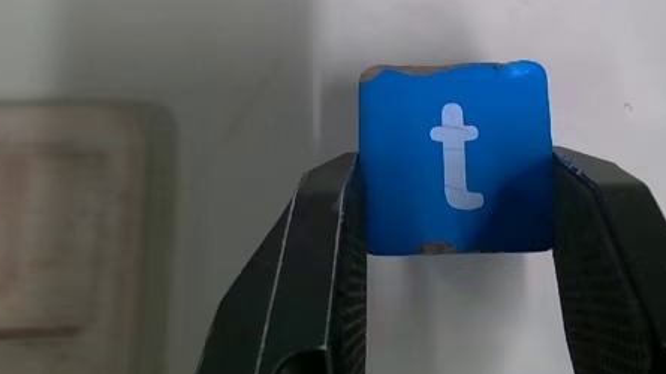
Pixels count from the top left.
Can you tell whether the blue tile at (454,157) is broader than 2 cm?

yes

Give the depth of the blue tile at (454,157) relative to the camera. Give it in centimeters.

9.6 cm from the camera.

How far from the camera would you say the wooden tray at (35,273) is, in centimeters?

Approximately 11.1 cm.

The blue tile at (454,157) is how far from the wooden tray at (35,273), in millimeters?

82 mm

